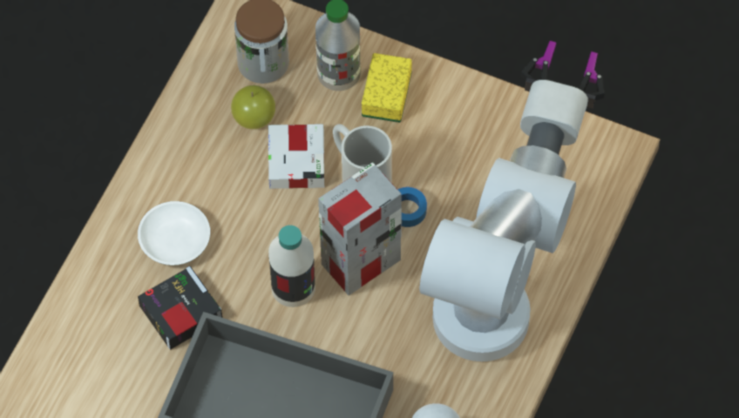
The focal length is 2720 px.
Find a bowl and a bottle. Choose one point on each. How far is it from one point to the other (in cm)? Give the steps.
Bowl: at (173, 233), depth ≈ 368.6 cm
Bottle: at (292, 267), depth ≈ 354.3 cm
Offset across the image ≈ 17.0 cm
Depth offset = 368.6 − 354.3 = 14.3 cm
Distance = √(offset across the image² + depth offset²) = √(17.0² + 14.3²) = 22.2 cm
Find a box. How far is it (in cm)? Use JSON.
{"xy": [360, 228], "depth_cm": 350.7}
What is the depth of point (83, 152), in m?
4.723
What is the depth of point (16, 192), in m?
4.686
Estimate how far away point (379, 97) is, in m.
3.753
